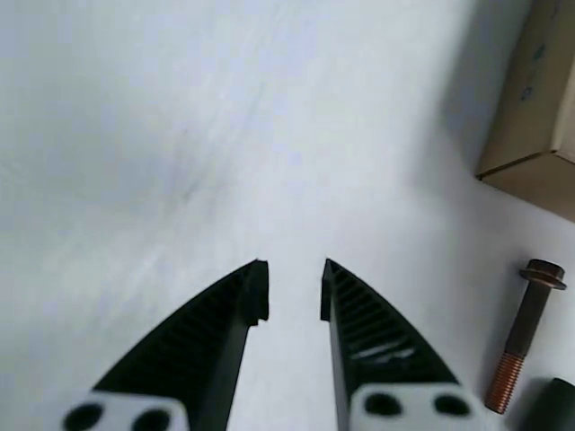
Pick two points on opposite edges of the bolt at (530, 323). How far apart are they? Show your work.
Real size ~ 7.1 cm
Edges: (509, 403), (547, 262)
Apparent size = sqrt((547 - 509)**2 + (403 - 262)**2) = 146 px
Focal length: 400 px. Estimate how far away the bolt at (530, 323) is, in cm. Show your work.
Depth = focal length * real size / apparent size = 400 * 7.1 / 146 = 19.5 cm
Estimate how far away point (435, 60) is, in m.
0.226
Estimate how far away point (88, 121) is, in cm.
20.0
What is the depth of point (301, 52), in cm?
21.9
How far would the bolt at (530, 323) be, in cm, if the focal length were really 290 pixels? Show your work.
Depth = focal length * real size / apparent size = 290 * 7.1 / 146 = 14.1 cm
